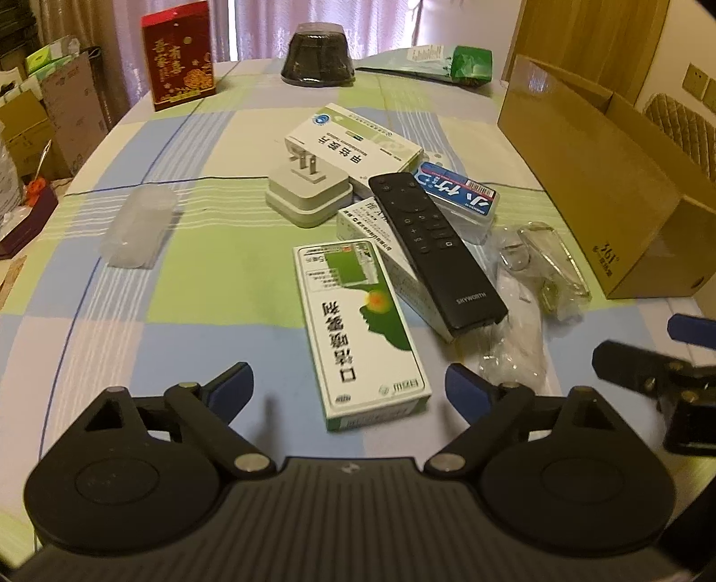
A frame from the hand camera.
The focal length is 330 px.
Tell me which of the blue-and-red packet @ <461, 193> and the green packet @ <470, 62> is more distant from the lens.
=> The green packet.
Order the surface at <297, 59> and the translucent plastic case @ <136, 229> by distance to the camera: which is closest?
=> Pretty sure it's the translucent plastic case @ <136, 229>.
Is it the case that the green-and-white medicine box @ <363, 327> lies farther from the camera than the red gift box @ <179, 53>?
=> No
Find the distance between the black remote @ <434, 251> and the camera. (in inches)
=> Its depth is about 8.1 inches.
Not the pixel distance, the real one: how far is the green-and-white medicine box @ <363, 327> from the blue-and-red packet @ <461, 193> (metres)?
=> Close to 0.159 metres.
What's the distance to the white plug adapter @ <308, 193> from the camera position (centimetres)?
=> Close to 25.7 centimetres.
